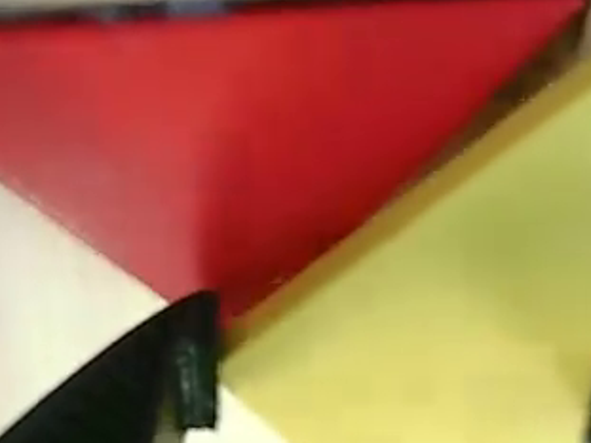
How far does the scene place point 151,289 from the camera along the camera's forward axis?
4.85 inches

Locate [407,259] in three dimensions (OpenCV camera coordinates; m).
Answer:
(0.014, 0.005, 0.104)

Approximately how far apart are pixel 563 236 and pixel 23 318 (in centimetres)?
8.5

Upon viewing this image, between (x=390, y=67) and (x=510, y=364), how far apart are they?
4.1cm

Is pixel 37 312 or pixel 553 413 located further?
pixel 37 312

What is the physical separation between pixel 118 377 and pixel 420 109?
0.05m

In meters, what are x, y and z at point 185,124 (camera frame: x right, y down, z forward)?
(-0.014, -0.013, 0.110)

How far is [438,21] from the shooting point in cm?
10.1

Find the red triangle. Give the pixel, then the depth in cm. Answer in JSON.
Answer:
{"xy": [189, 113], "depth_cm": 10.9}

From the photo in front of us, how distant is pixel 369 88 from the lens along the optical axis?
10.5 cm

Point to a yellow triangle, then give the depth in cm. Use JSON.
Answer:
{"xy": [472, 354], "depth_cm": 11.0}

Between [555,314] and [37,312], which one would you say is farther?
[37,312]

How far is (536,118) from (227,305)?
51 millimetres

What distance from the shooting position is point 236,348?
0.362 ft

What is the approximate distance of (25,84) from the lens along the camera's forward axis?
10.9 centimetres

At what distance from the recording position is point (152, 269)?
0.12 metres

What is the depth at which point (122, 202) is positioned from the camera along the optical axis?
0.12 m

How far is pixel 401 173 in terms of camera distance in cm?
11.0
